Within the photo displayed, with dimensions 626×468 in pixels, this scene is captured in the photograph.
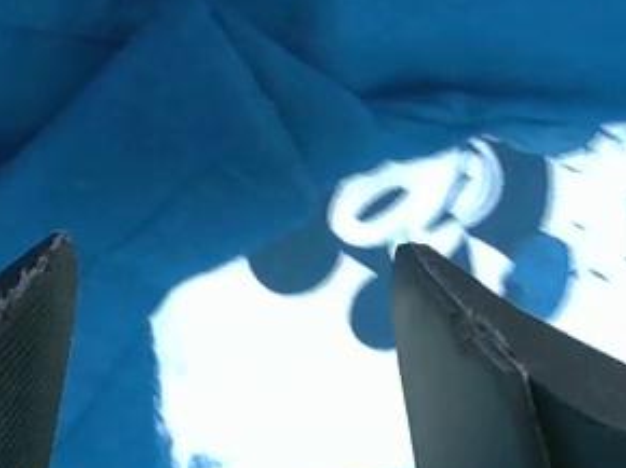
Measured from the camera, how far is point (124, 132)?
0.584 ft

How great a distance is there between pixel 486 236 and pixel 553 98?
0.126 ft

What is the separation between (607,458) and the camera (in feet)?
0.22

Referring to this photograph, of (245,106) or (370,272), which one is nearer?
(245,106)

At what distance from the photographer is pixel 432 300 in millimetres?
121

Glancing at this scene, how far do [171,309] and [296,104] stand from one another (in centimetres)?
6.0

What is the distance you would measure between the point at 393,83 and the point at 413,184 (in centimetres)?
2.7

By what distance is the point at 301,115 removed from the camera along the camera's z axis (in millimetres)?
187

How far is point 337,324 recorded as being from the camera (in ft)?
0.72

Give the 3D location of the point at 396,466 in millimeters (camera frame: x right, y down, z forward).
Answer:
(22, 63, 239)

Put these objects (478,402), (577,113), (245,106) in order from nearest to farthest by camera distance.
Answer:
1. (478,402)
2. (245,106)
3. (577,113)

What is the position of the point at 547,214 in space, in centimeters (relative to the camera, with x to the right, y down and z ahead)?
(6.0, -0.5, 22.2)

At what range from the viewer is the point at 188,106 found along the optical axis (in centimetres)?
17.8

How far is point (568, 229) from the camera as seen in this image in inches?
8.87

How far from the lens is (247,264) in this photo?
0.684 feet

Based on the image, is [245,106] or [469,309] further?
[245,106]

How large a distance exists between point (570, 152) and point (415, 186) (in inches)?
1.63

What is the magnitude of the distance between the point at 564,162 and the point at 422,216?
0.04 m

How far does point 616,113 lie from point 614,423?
6.18 inches

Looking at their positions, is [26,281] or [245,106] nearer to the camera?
[26,281]

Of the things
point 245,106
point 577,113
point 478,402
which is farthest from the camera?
point 577,113

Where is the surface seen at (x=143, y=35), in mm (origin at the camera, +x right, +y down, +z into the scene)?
(-36, -43, 177)

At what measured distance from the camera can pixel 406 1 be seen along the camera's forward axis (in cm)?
19.2
